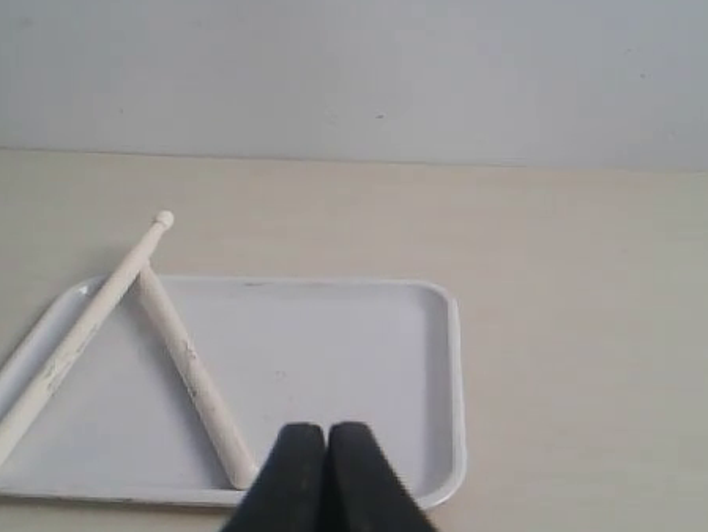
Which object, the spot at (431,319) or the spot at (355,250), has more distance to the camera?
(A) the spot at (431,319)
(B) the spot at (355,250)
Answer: (B)
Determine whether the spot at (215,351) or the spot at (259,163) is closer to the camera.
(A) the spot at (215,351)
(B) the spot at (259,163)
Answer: (A)
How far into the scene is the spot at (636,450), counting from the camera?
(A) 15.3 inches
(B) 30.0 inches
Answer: (A)
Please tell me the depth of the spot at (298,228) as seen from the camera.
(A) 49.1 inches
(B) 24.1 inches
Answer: (B)
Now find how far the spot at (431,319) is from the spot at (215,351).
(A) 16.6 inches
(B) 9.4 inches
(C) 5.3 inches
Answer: (C)
